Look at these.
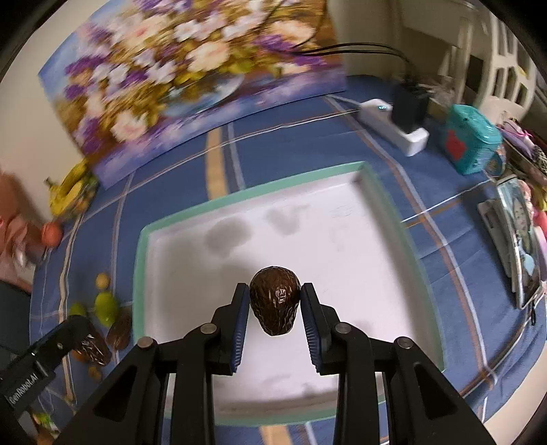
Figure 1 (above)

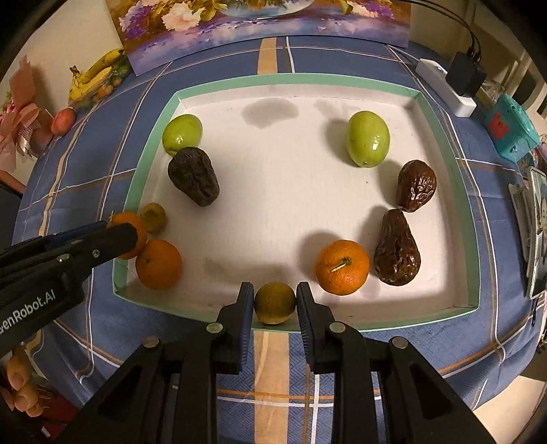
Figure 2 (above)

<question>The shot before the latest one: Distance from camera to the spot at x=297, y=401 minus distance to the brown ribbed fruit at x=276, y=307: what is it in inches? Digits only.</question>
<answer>1.5</answer>
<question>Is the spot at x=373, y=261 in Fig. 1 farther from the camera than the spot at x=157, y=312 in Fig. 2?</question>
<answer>Yes.</answer>
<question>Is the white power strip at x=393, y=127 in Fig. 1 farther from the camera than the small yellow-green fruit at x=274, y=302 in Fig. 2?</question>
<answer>Yes.</answer>
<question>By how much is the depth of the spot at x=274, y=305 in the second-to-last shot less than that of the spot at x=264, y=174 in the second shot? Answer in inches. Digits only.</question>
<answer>2.6</answer>
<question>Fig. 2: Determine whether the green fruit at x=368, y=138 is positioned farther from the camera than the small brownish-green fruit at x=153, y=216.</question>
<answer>No.</answer>
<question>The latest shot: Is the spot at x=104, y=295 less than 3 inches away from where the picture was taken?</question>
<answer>No.</answer>
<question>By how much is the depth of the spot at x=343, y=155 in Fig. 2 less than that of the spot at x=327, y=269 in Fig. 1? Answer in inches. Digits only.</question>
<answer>1.1</answer>
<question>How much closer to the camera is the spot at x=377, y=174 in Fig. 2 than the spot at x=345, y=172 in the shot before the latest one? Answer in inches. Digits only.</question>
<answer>2.5</answer>
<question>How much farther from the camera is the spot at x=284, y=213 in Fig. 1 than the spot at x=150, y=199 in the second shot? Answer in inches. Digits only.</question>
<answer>2.3</answer>
